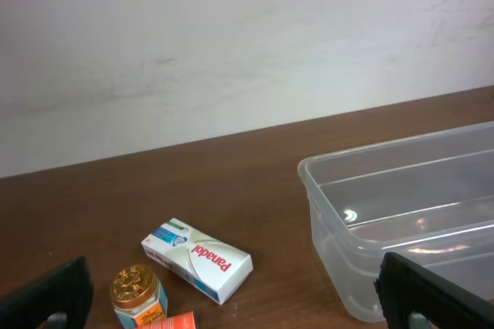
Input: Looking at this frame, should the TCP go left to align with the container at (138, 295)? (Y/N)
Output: Y
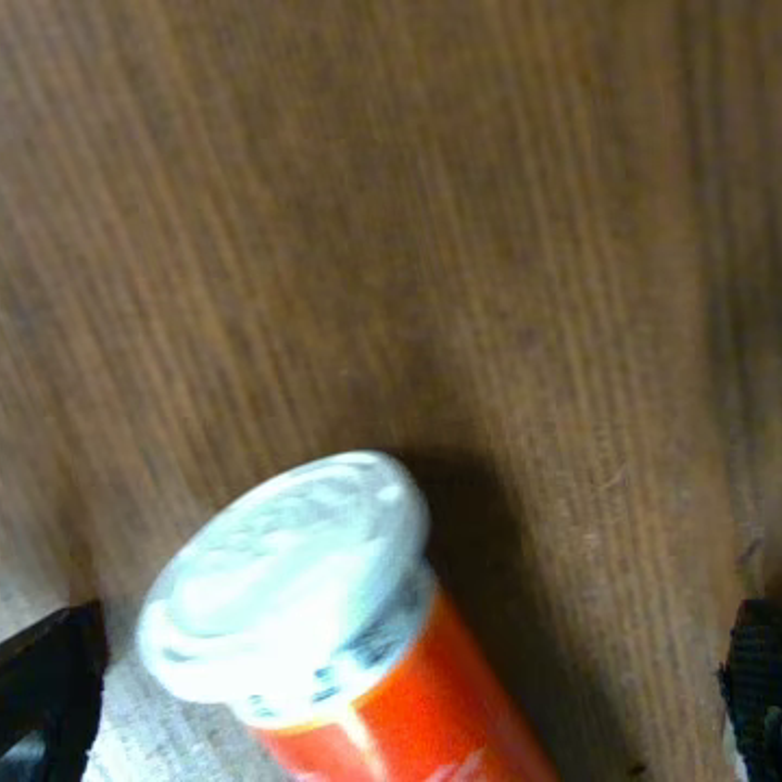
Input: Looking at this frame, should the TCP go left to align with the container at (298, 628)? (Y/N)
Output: Y
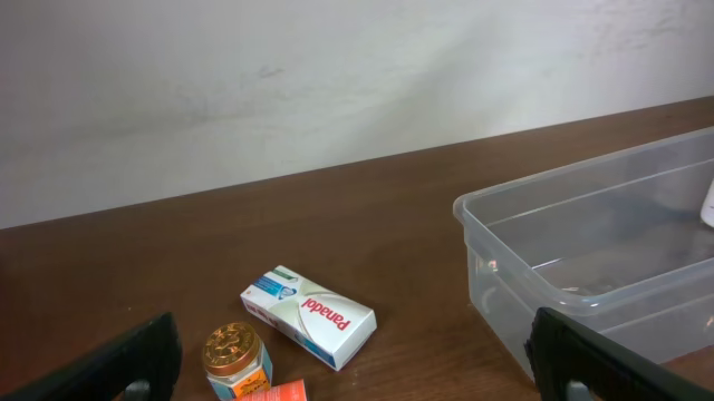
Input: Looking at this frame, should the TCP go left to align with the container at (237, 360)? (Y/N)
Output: Y
